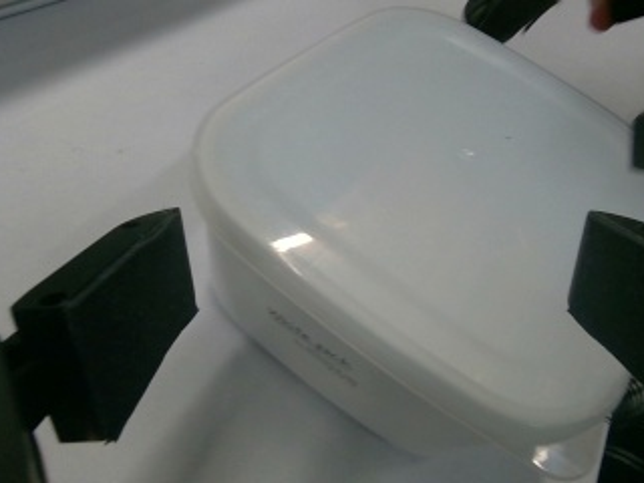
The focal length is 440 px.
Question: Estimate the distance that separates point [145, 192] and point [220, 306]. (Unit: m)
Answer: Roughly 0.056 m

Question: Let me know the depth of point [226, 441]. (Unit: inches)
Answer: Roughly 5.1 in

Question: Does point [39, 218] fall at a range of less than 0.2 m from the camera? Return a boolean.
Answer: True

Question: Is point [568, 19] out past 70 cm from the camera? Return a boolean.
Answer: False

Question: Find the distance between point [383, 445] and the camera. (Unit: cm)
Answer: Roughly 13.5 cm

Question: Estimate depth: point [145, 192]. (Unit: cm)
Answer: Roughly 17.1 cm

